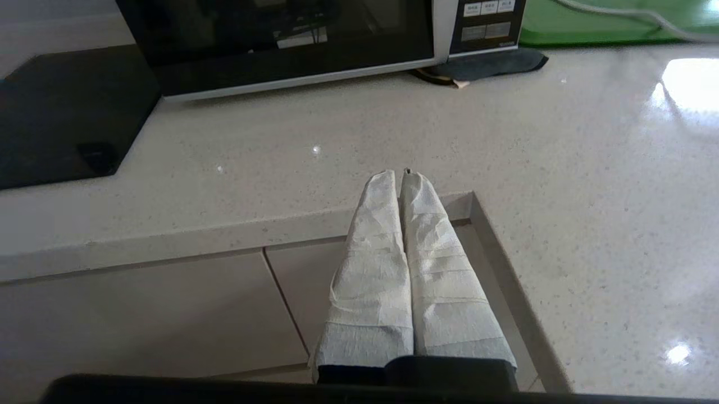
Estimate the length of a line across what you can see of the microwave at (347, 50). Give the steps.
Physical size ≈ 46.7 cm
Endpoints: (140, 50), (504, 50)
Size in the image = 504 - 140 = 364 px
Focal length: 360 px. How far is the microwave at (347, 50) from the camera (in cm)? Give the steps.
Depth = focal length * physical size / size in the image = 360 * 46.7 / 364 = 46.2 cm
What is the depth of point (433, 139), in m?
0.41
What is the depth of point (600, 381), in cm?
22.2
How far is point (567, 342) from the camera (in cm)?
24.1
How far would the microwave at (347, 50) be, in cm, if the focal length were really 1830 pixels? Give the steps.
Depth = focal length * physical size / size in the image = 1830 * 46.7 / 364 = 234.8 cm
